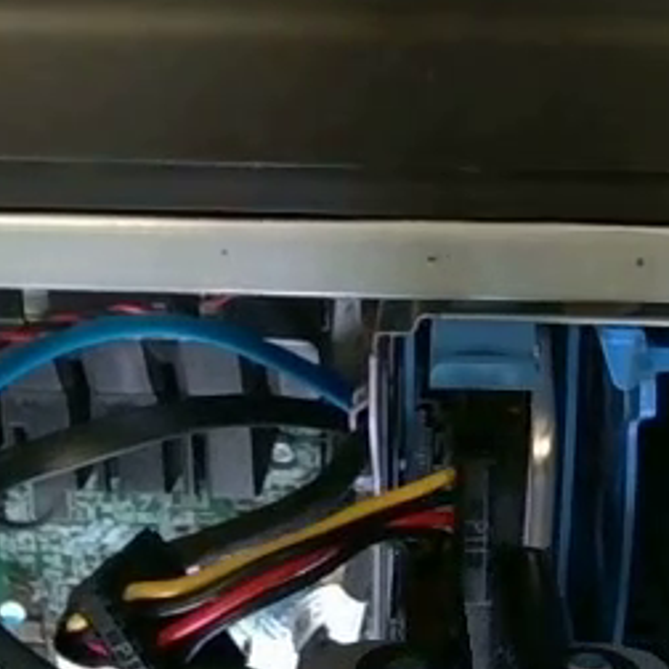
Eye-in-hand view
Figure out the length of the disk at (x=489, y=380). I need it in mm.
close to 16 mm
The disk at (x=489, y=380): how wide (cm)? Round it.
1 cm or so.
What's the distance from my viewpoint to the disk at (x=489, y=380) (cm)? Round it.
16 cm, roughly.
